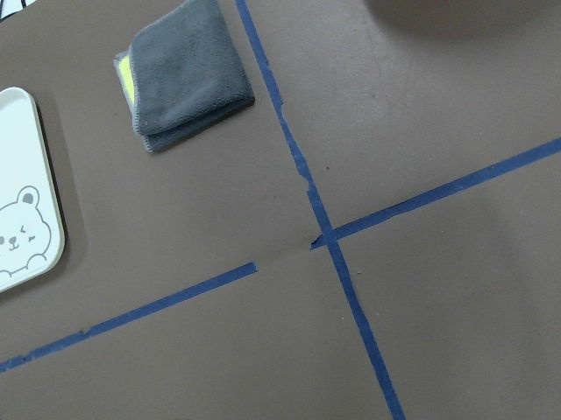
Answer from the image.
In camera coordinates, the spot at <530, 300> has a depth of 30.0 cm.
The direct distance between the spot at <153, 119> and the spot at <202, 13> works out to 11.7 cm.
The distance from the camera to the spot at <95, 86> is 44.6 cm.
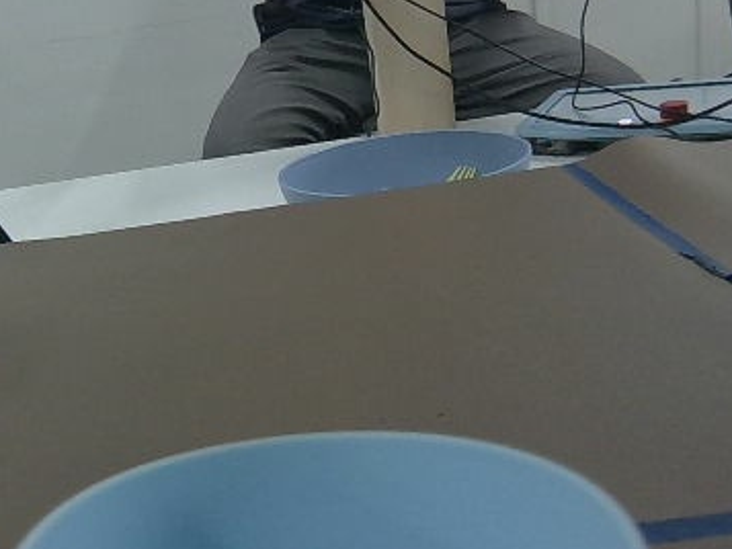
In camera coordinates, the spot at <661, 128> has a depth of 102.4 cm.
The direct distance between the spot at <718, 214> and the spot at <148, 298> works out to 30.7 cm.
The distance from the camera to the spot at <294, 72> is 144.5 cm.
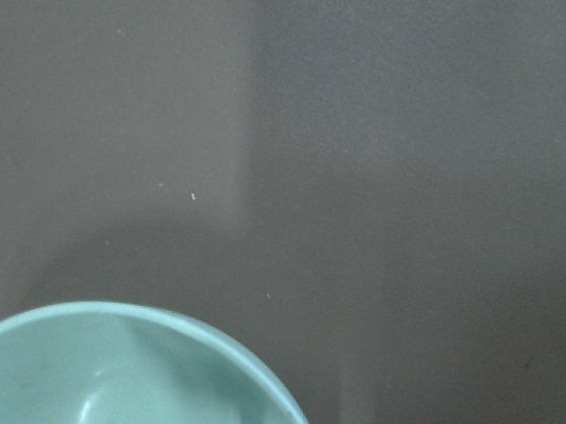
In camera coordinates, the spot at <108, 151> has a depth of 18.7 cm.
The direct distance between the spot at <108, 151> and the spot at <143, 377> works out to 8.8 cm.
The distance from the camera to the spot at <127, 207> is 18.6 cm.
